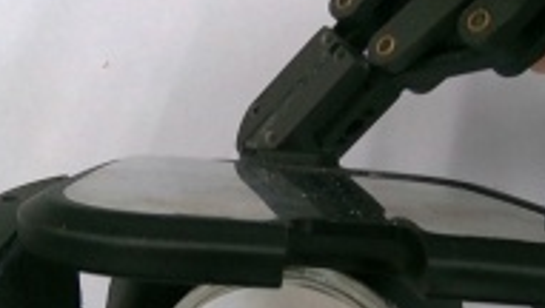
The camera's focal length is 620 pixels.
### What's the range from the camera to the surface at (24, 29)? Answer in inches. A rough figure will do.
10

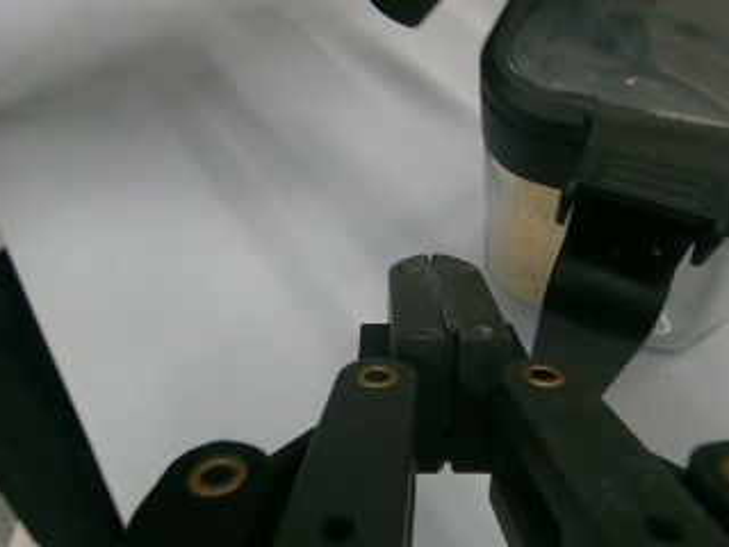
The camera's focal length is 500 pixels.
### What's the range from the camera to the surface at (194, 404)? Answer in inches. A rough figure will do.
7

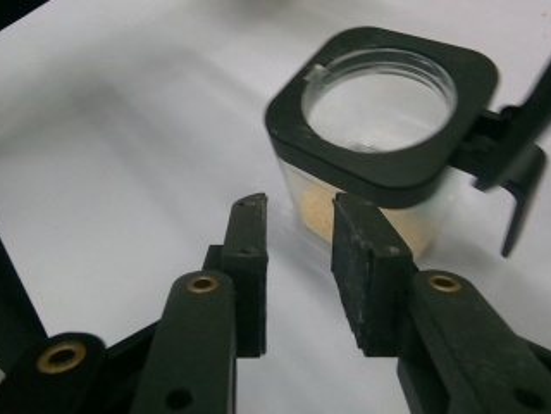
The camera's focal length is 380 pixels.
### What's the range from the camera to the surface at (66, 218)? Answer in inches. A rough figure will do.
10

